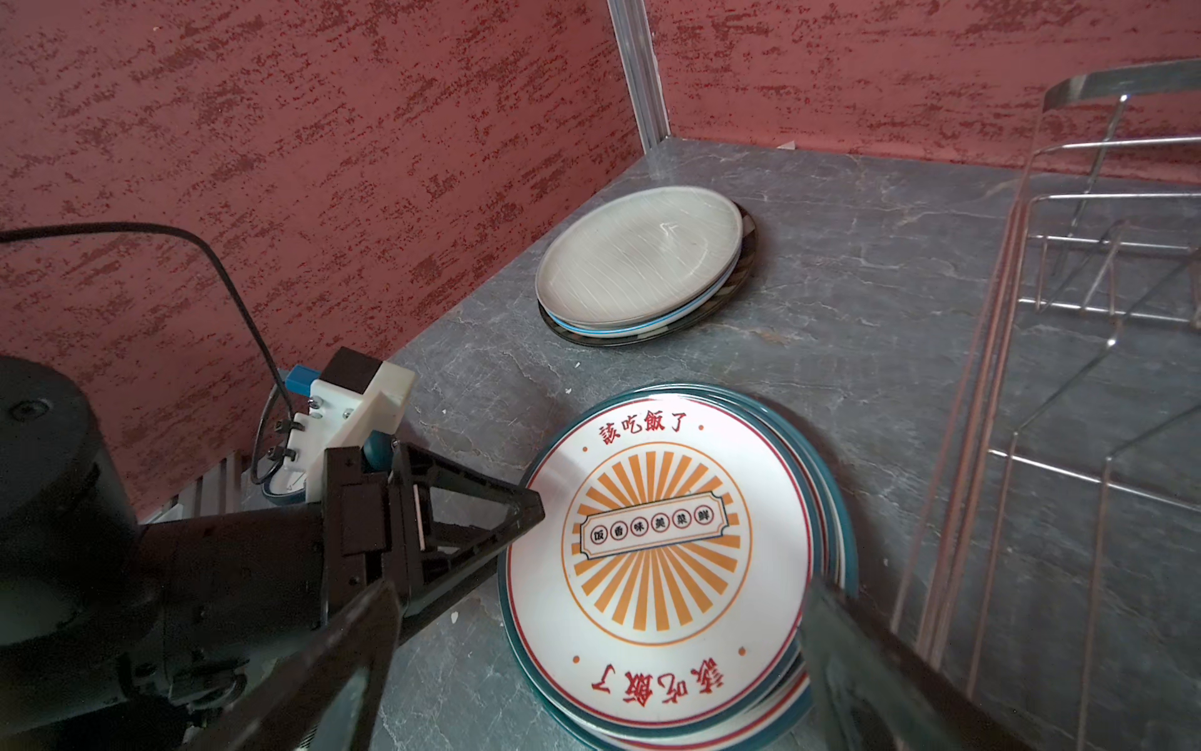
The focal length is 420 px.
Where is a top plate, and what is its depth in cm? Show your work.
Position in the image: (640, 256)
Edges: (536, 291), (742, 223)
Span in pixels = √((742 − 536)² + (291 − 223)²) = 217 px
Physical span ≈ 20.3 cm
Depth = focal length × physical span / span in pixels = 420 × 20.3 / 217 = 39.3 cm
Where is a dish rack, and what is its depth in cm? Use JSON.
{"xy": [1069, 444], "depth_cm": 22.5}
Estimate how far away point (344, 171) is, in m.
0.477
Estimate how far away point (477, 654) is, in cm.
26.4
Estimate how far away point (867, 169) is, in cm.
43.3
